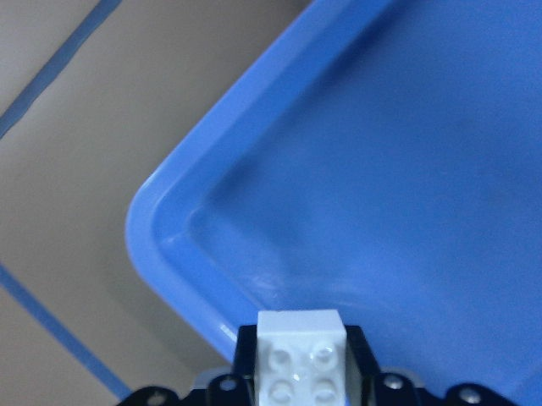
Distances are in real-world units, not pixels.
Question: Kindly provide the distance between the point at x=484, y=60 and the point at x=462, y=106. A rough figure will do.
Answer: About 1 inch apart.

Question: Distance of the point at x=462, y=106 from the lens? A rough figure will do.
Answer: About 8 inches.

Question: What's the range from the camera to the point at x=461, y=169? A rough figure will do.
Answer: Approximately 9 inches.

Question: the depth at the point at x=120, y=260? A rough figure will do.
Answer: Somewhere near 9 inches.

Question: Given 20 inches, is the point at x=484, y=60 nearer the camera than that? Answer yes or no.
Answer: yes

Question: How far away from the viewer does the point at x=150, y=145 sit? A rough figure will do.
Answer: The camera is 9 inches from the point at x=150, y=145.

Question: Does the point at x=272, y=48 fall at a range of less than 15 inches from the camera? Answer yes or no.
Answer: yes

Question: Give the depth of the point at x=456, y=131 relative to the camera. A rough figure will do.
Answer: The camera is 8 inches from the point at x=456, y=131.

